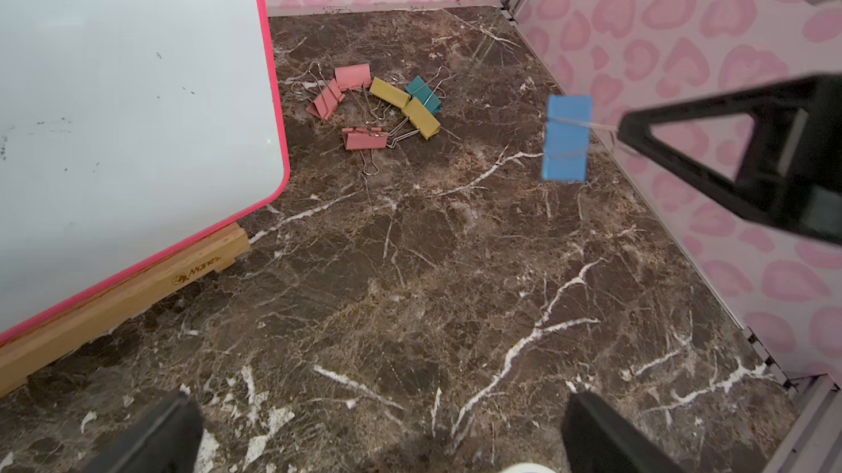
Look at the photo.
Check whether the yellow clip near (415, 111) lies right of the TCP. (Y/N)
Y.
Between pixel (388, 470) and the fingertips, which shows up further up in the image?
The fingertips.
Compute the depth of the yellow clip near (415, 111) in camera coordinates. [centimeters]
49.3
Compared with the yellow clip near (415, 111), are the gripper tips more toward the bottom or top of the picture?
Bottom.
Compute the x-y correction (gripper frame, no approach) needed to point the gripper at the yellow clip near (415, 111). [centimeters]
right by 4.2, then down by 4.8
